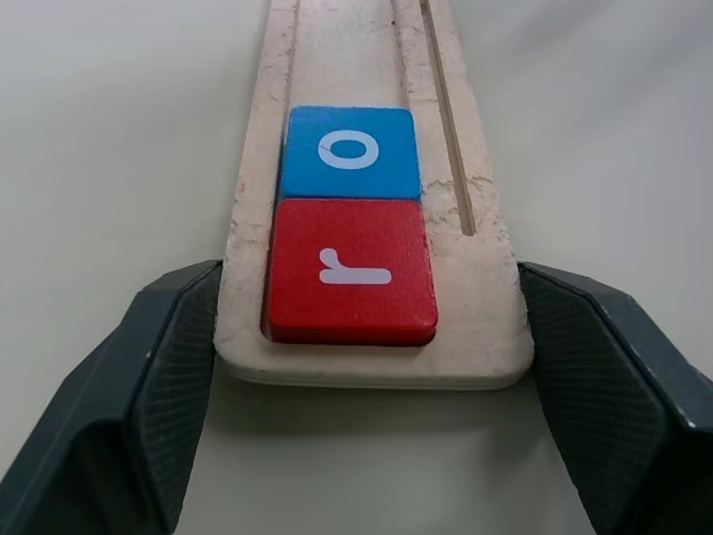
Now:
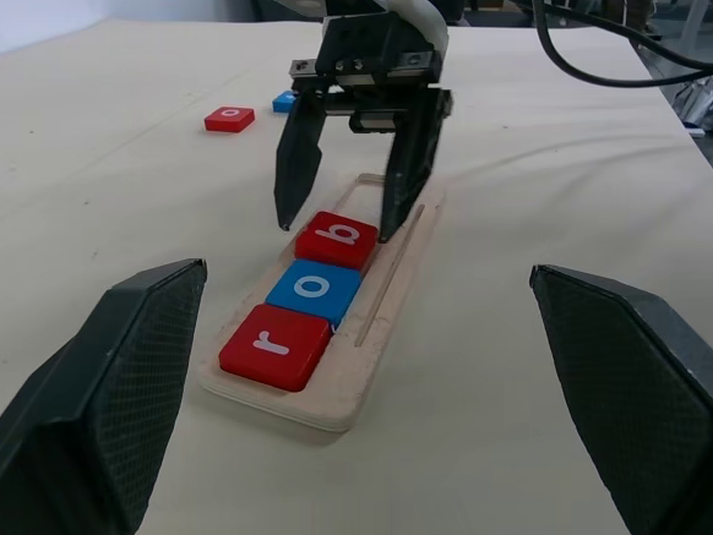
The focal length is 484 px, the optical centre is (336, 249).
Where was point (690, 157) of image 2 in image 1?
out of view
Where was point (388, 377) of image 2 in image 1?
hidden
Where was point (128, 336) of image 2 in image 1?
on the gripper
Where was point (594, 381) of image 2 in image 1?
on the gripper
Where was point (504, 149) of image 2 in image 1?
out of view
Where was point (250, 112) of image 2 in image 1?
out of view
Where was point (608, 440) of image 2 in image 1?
on the gripper
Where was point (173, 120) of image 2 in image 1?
out of view
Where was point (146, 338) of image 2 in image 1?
on the gripper
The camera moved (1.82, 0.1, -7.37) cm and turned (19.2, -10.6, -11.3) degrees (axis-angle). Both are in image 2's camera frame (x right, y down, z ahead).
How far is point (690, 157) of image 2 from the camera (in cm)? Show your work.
Same point in image 1: out of view, so can't triangulate
Estimated depth ≈ 33.1 cm
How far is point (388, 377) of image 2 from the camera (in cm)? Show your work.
Same point in image 1: hidden, so can't triangulate
Estimated depth ≈ 19.5 cm
